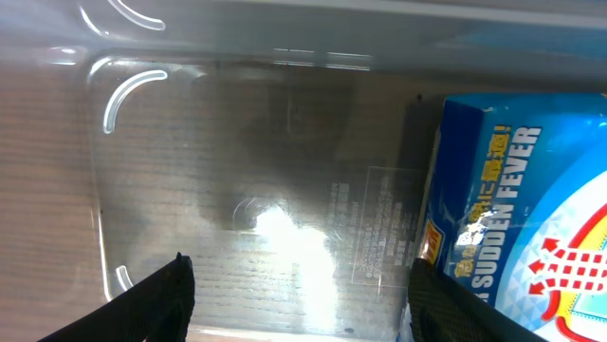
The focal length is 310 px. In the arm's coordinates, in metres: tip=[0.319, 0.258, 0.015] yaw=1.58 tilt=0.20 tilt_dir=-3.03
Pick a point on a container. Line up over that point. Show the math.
Container: pixel (224, 122)
Spot straight below the gripper: (302, 243)
Gap right in the picture ≈ -0.028 m
Gap up in the picture ≈ 0.046 m
Picture right, in the arm's axes = (cos(yaw), sin(yaw)) = (cos(1.58), sin(1.58)) = (-0.009, 1.000)
Picture up, in the arm's axes = (-sin(yaw), cos(yaw)) = (-1.000, -0.009)
Move = gap right · picture right + gap up · picture up = -0.028 · (-0.009, 1.000) + 0.046 · (-1.000, -0.009) = (-0.046, -0.028) m
Goal = tip + move = (0.319, 0.258) + (-0.046, -0.028) = (0.273, 0.230) m
Length of the move = √((-0.046)² + (-0.028)²) = 0.054 m
Lined up to begin with (within 0.02 m)? 0.054 ≥ 0.02, so no
